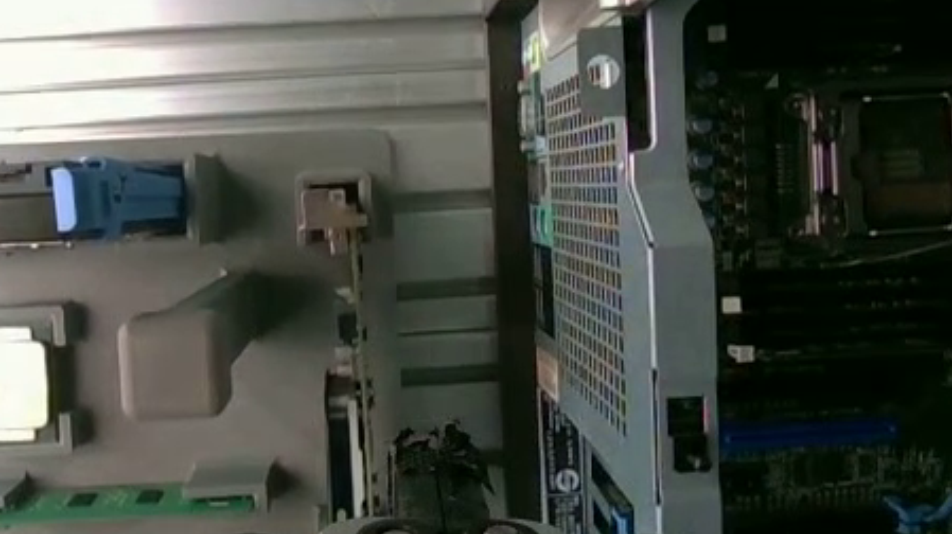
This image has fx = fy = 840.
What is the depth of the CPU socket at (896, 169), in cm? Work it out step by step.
True span: about 6.9 cm
Opposite edges: (892, 80), (900, 237)
Apparent span = sqrt((900 - 892)^2 + (237 - 80)^2) = 157 px
Distance from the camera = focal length * true span / apparent span = 840 * 6.9 / 157 = 36.9 cm
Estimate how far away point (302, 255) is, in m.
0.375
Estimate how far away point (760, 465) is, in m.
0.368
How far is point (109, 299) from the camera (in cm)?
37.1
